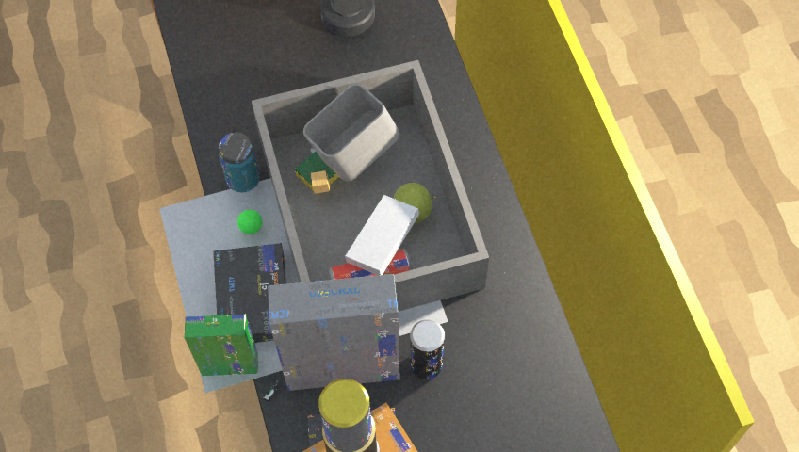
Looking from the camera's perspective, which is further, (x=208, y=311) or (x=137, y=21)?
(x=137, y=21)

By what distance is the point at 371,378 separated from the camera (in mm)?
1905

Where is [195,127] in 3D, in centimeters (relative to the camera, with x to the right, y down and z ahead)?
(-37.2, -17.9, 215.1)

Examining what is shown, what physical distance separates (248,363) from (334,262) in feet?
0.799

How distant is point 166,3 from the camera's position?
2.281 meters

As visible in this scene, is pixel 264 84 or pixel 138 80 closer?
pixel 264 84

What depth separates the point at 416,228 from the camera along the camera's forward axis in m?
2.049

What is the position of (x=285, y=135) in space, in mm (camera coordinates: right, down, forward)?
(-207, -164, 2132)

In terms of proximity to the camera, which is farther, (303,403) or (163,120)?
(163,120)

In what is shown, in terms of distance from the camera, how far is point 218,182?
209.9cm

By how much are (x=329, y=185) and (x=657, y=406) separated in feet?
2.386

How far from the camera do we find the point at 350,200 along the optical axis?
2.075 m

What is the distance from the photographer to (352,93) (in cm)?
204.3

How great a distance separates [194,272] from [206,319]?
0.239 metres

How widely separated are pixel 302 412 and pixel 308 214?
1.180ft

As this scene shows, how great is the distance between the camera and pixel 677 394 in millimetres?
2036

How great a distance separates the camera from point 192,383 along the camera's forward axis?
8.798 feet
